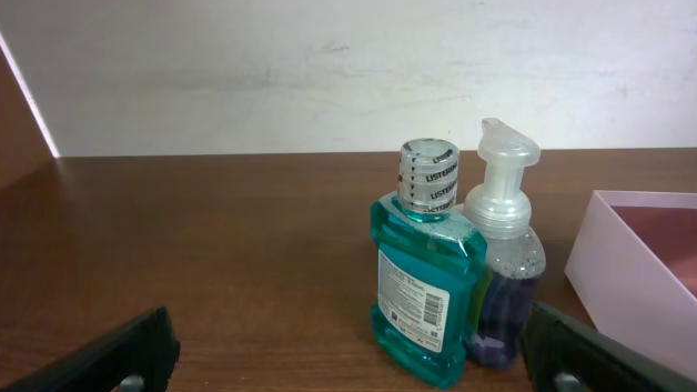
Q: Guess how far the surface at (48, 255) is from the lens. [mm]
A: 405 mm
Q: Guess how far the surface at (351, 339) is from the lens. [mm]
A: 293 mm
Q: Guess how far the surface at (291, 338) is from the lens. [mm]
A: 296 mm
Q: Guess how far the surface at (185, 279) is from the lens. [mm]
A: 363 mm
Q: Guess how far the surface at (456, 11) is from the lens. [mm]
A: 526 mm
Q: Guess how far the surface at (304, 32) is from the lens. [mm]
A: 550 mm
